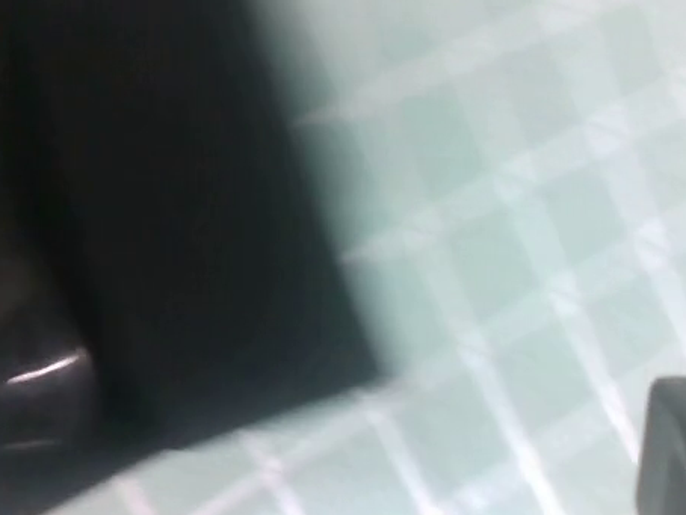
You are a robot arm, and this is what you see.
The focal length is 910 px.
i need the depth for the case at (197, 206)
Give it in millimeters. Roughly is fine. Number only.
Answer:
303
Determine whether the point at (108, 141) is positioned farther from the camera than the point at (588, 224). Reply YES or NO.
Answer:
NO
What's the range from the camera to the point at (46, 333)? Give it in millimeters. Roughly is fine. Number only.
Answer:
286
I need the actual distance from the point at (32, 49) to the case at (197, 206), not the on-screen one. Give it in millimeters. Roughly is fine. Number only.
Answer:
68
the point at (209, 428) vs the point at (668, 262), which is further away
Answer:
point at (668, 262)
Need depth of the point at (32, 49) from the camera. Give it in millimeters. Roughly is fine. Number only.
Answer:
289
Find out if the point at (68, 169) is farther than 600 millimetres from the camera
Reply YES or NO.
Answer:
NO
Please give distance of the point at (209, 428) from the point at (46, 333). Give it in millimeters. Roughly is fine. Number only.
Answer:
60
